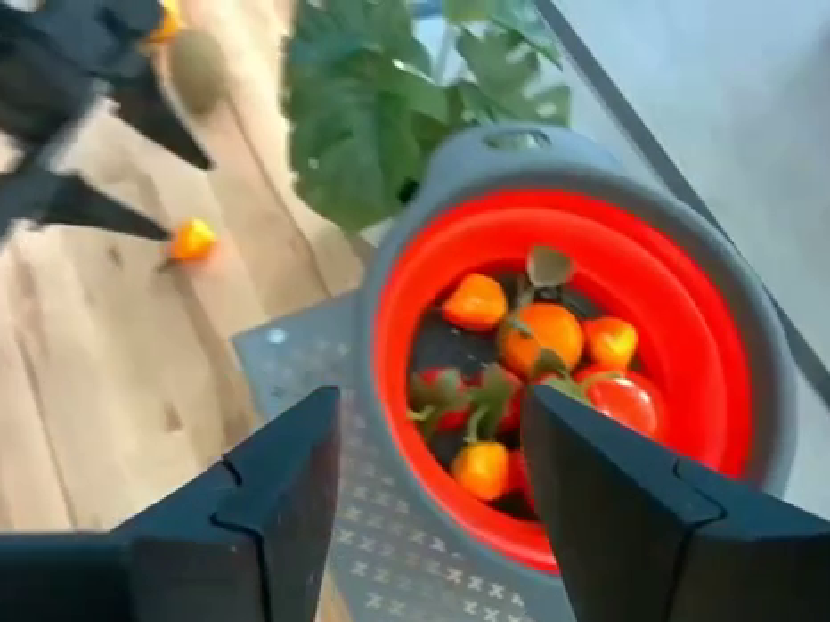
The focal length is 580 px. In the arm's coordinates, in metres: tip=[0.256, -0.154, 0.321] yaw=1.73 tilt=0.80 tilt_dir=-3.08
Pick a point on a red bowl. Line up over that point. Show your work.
Red bowl: pixel (638, 277)
Where the gripper would land: (370, 522)
Offset right in the picture ≈ 0.139 m
Offset up in the picture ≈ 0.122 m
Picture right, in the arm's axes = (cos(yaw), sin(yaw)) = (cos(1.73), sin(1.73)) = (-0.159, 0.987)
Picture up, in the arm's axes = (-sin(yaw), cos(yaw)) = (-0.987, -0.159)
Move = offset right * picture right + offset up * picture up = 0.139 * (-0.159, 0.987) + 0.122 * (-0.987, -0.159) = (-0.143, 0.118) m
New position = tip + move = (0.256, -0.154) + (-0.143, 0.118) = (0.113, -0.036) m
Distance to move = sqrt((-0.143)^2 + 0.118^2) = 0.185 m
Lined up to begin with (within 0.02 m)? 0.185 >= 0.02, so no
